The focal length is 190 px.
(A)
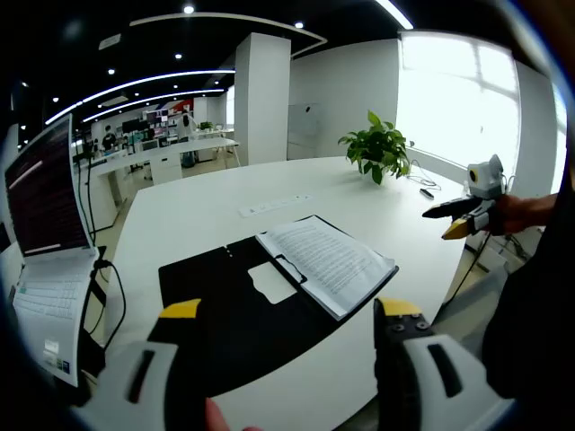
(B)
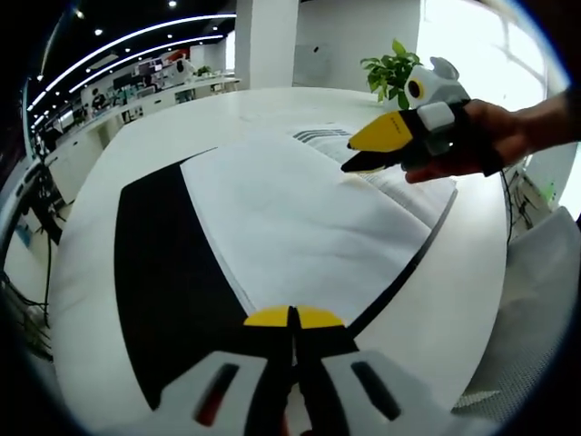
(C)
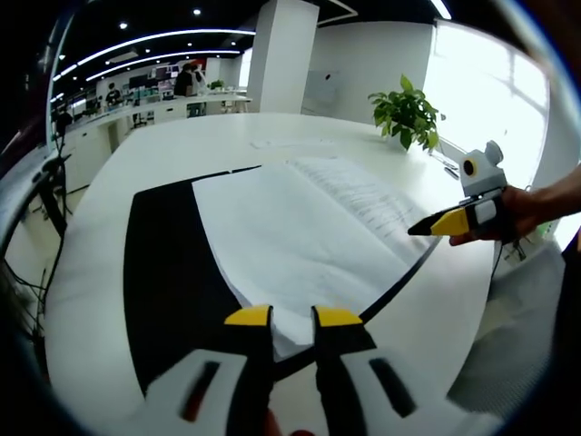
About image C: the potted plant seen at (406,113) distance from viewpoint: 67 centimetres
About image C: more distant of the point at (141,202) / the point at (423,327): the point at (141,202)
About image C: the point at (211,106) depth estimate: 381 centimetres
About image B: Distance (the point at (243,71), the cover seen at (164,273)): 301 centimetres
